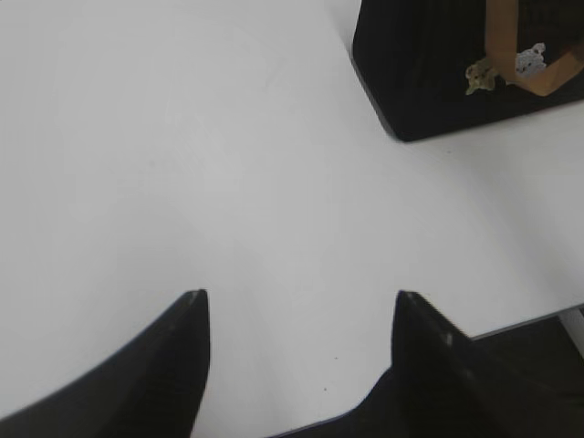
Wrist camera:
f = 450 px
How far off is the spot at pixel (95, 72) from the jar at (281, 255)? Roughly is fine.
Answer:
Jar not found.
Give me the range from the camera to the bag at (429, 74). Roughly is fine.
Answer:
About 0.36 m.
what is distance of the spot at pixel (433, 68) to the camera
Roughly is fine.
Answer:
About 0.36 m.
